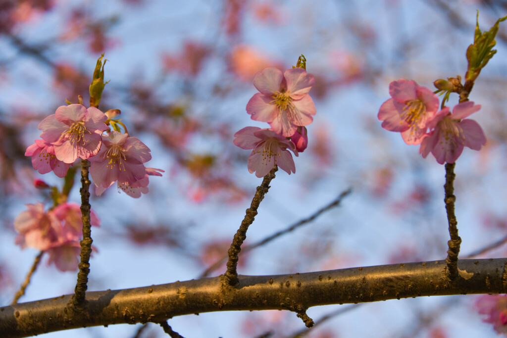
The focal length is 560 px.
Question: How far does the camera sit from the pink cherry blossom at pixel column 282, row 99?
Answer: Roughly 26.5 cm.

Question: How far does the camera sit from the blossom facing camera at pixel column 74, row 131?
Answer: Roughly 26.2 cm.

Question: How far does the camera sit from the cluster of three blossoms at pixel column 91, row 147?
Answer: Roughly 26.5 cm.

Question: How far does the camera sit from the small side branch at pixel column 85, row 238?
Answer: Roughly 25.6 cm.

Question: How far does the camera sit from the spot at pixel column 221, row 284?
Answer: Roughly 25.7 cm.

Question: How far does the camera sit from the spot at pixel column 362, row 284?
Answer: Roughly 25.4 cm.

